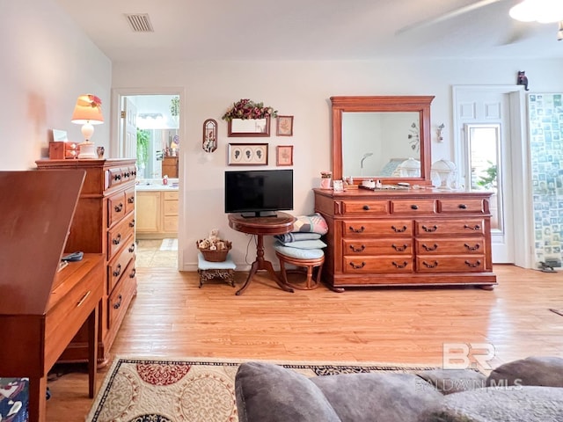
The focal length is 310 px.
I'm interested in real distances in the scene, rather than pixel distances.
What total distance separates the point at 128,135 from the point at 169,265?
1917 mm

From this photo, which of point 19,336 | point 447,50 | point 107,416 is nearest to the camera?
point 19,336

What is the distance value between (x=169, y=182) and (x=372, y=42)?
453 centimetres

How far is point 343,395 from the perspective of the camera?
0.91 meters

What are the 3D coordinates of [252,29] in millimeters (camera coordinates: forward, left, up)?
(2963, 281, 1730)

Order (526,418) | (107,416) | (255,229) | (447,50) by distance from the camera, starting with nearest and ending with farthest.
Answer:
(526,418)
(107,416)
(255,229)
(447,50)

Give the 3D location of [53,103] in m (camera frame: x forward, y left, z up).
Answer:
(2.42, 1.78, 0.84)

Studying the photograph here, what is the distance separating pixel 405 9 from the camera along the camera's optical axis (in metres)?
2.62

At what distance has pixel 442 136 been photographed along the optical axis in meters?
3.95

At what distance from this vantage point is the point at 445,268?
3.29 m

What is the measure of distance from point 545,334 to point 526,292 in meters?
1.00

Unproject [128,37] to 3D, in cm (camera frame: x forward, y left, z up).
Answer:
(308, 151, 172)

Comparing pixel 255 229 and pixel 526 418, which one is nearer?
pixel 526 418

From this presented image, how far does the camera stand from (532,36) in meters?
3.27

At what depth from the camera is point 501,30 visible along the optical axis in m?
3.07

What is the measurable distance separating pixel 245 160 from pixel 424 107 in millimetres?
2304

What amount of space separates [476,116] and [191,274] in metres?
4.12

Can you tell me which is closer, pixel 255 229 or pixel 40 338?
pixel 40 338

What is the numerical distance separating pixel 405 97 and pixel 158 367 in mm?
3783

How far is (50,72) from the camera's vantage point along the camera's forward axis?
2.38 m

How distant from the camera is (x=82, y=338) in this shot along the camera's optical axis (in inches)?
72.6

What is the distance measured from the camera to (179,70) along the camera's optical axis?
3.76 meters
